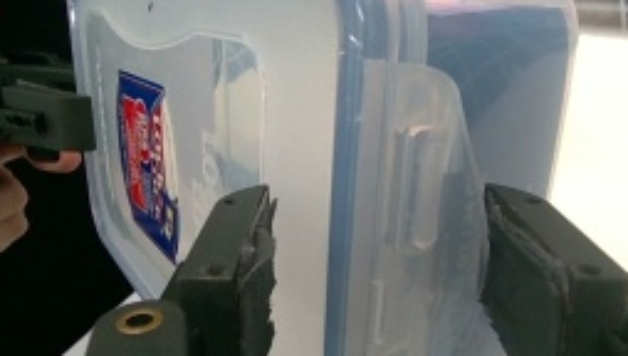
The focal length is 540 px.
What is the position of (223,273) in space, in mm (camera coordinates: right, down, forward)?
(-12, 13, 70)

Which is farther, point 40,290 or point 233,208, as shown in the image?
point 40,290

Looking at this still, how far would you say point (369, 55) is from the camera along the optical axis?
8.2 cm

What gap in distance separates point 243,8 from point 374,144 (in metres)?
0.049

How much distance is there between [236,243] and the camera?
0.258 feet

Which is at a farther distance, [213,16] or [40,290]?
[40,290]

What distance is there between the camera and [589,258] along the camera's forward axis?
74mm

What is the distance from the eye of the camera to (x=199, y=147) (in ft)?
0.543

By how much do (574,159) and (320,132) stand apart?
0.430 metres

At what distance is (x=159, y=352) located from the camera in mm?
60

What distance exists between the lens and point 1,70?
28.0cm

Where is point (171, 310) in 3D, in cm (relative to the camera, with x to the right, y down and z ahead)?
(-1.8, 1.7, 6.7)

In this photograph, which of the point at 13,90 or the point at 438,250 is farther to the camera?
the point at 13,90

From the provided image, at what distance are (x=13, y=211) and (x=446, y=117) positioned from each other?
28.0cm

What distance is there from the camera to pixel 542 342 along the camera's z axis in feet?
0.244

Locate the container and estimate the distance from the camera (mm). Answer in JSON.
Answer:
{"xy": [302, 87], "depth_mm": 95}

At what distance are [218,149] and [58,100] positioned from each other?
10.6cm

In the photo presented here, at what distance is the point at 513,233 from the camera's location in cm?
8.7
